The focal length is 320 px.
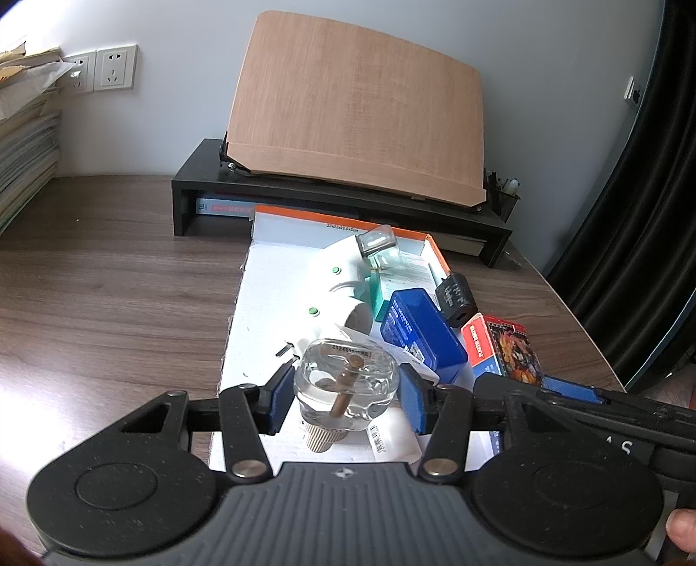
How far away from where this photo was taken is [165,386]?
0.22 metres

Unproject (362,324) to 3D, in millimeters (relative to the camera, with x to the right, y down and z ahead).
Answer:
(12, 21, 268)

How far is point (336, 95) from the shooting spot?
1.250ft

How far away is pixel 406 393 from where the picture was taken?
0.12m

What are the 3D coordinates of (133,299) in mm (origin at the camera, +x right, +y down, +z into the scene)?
(-211, 1, 271)

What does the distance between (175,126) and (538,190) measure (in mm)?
797

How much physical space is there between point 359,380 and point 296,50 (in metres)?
0.45

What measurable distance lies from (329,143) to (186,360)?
31.1 centimetres

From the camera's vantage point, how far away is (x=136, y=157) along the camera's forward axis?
456 millimetres

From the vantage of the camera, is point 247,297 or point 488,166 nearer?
point 247,297

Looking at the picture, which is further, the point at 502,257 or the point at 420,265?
the point at 502,257

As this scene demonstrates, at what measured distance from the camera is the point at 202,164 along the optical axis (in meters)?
0.36

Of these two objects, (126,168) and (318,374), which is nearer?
(318,374)

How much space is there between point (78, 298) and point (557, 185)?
3.135ft

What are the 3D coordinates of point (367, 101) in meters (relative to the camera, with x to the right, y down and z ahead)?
(0.028, -0.273, 0.394)

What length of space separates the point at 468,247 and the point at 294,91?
13.94 inches

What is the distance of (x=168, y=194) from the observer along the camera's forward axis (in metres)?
0.44

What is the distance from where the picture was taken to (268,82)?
13.88 inches

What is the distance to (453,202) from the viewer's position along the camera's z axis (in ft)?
1.43

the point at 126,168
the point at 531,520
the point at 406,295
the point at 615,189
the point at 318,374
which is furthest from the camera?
the point at 615,189

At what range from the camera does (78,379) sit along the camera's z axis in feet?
0.63

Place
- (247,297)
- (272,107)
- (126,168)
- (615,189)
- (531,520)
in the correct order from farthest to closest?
(615,189)
(126,168)
(272,107)
(247,297)
(531,520)

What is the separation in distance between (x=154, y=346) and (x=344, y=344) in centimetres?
19.4
